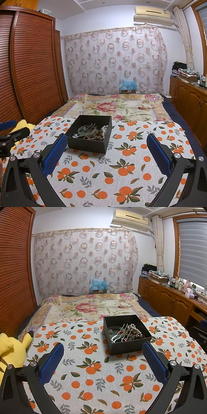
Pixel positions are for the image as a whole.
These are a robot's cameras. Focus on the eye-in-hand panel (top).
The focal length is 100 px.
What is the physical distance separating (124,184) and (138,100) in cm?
123.2

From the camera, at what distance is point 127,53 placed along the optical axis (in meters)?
1.84

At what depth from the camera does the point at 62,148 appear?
9.6 cm

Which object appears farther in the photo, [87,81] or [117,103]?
[87,81]

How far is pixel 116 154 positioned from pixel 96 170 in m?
0.08

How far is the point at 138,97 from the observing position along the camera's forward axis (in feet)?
4.40

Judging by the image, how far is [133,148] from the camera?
267mm

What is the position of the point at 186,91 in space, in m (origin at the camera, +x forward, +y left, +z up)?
(1.170, -1.366, 0.216)

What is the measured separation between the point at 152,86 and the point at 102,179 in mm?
2128

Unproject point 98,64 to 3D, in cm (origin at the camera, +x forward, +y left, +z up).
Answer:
(205.0, 12.2, 86.8)

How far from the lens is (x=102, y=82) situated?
2.19 m

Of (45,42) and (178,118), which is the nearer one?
(178,118)

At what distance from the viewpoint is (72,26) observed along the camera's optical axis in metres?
1.76

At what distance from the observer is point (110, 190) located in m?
0.16

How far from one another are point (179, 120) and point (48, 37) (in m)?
1.87

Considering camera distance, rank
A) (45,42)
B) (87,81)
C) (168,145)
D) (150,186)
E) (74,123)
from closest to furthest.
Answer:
(150,186) → (168,145) → (74,123) → (45,42) → (87,81)

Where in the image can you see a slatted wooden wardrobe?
[20, 71]

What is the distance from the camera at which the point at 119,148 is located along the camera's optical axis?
27.3 centimetres
